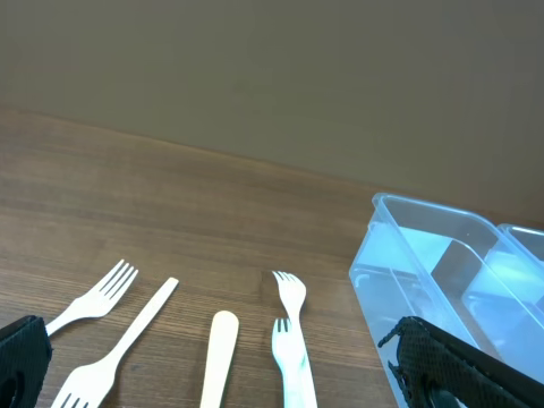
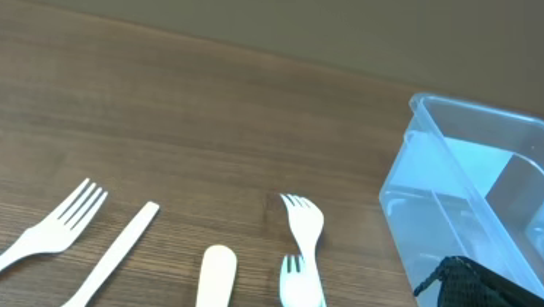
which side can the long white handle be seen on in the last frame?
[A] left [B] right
[A] left
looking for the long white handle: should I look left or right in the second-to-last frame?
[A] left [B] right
[A] left
